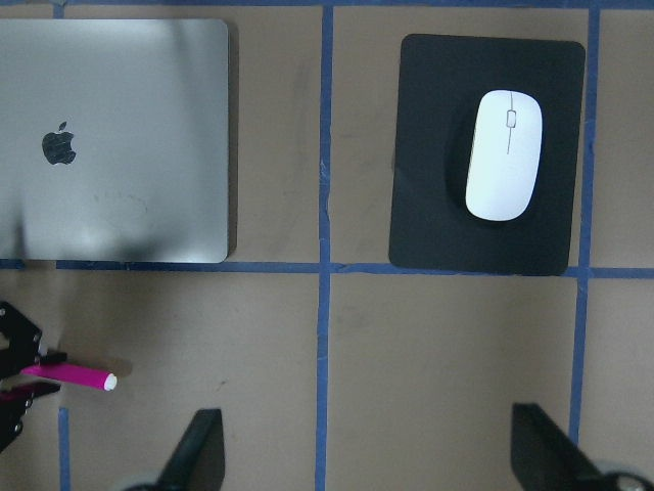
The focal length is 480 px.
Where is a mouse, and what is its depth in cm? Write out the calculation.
Pixel: (505, 153)
Opposite edges: (495, 220), (514, 91)
Size in the image = √((514 − 495)² + (220 − 91)²) = 130 px
Real size ≈ 11.2 cm
Depth = focal length × real size ÷ size in the image = 480 × 11.2 ÷ 130 = 41.4 cm
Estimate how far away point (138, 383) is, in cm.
45.0
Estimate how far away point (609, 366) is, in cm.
44.3
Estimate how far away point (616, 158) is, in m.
0.429
